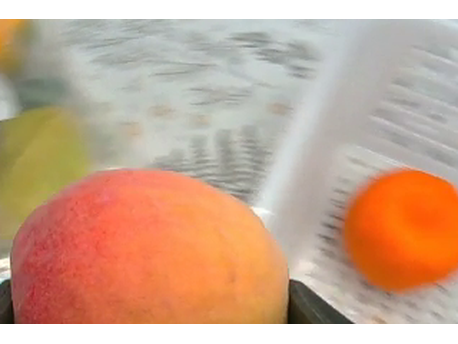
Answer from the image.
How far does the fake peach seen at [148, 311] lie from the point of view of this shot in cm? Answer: 11cm.
